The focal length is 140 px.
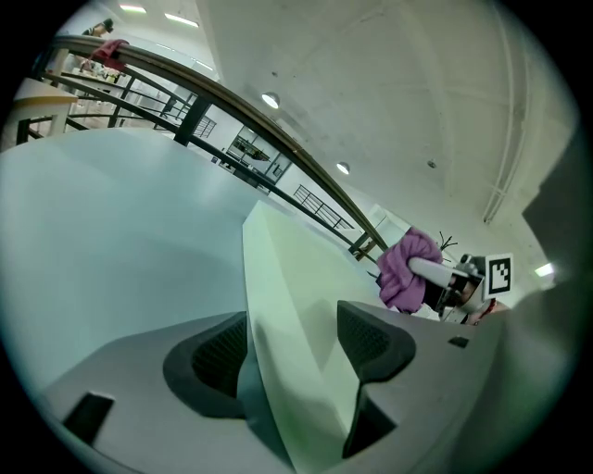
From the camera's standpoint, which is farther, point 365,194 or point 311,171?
point 365,194

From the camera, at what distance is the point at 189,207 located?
17.9 centimetres

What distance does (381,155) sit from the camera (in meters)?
3.084

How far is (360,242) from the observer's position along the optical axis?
1.162m

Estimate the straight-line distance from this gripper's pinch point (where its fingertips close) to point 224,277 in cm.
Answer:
8.9

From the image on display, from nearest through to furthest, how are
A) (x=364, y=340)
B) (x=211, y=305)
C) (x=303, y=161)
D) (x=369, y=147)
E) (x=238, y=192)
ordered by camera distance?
1. (x=364, y=340)
2. (x=211, y=305)
3. (x=238, y=192)
4. (x=303, y=161)
5. (x=369, y=147)

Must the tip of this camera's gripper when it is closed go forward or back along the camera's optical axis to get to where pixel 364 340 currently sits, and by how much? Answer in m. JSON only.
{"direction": "back", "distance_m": 0.049}

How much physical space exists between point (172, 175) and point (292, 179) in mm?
6925

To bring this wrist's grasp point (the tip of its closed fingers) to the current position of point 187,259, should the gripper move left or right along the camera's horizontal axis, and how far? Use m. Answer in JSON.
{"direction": "left", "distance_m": 0.116}

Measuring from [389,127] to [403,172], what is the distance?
4.251ft

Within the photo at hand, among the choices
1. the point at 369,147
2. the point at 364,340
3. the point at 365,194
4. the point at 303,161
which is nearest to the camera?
the point at 364,340

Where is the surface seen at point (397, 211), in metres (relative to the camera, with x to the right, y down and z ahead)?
(3.557, -0.884, 4.201)

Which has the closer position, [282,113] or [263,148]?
[282,113]

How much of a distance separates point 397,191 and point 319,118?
321.9cm

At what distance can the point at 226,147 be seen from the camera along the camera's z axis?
502.3 cm

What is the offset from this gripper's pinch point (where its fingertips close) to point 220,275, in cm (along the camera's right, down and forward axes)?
(-8.8, -1.2, 2.7)

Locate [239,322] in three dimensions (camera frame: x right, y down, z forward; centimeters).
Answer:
(-3.3, 5.1, 7.2)

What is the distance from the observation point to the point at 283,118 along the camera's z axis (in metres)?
4.239

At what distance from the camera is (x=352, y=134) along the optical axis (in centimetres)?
317.7

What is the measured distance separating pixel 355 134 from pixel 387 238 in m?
3.722

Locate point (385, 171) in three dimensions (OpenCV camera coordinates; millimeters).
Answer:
(2616, -1891, 3434)

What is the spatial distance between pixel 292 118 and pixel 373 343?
18.954ft

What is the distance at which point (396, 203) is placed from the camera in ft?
13.303

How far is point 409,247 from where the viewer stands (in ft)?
0.631

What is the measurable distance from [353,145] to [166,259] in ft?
15.552

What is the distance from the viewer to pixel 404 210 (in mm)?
3964

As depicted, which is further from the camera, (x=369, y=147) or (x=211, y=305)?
(x=369, y=147)
